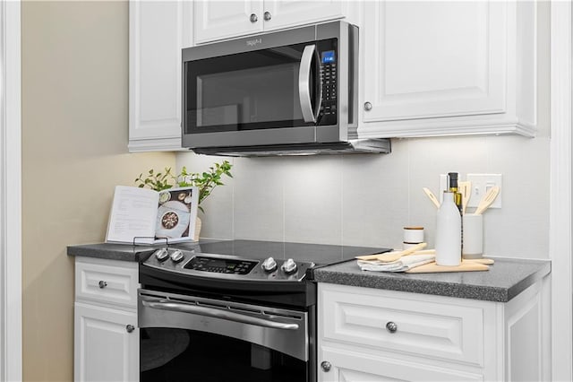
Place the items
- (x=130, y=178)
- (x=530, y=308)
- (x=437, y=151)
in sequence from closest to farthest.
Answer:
(x=530, y=308), (x=437, y=151), (x=130, y=178)

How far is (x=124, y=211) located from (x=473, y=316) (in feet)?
5.08

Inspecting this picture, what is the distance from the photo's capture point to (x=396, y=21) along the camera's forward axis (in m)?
1.96

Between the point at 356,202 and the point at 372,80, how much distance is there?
0.55m

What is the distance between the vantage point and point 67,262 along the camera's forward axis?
2424mm

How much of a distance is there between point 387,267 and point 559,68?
2.97 feet

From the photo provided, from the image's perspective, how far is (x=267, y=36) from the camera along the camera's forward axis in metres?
2.13

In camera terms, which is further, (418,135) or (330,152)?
(330,152)

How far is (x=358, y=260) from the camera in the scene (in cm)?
186

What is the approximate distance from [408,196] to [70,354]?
1520 mm

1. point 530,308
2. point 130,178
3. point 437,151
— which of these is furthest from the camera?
point 130,178

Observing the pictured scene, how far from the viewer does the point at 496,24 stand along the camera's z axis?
1780 millimetres

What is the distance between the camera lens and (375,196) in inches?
90.9

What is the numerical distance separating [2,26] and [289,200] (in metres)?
1.30

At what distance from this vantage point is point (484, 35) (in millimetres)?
1802

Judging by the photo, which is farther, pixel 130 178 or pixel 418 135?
pixel 130 178

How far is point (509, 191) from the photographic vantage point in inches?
80.5

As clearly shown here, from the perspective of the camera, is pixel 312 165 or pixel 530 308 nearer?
pixel 530 308

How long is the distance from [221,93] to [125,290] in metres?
0.84

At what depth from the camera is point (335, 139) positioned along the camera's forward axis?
197cm

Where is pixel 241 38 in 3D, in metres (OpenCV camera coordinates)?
(-0.17, -0.59, 2.26)

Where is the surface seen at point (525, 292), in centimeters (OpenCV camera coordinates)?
(72, 31, 177)

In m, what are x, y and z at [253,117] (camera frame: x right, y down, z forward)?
(-0.12, -0.27, 2.17)
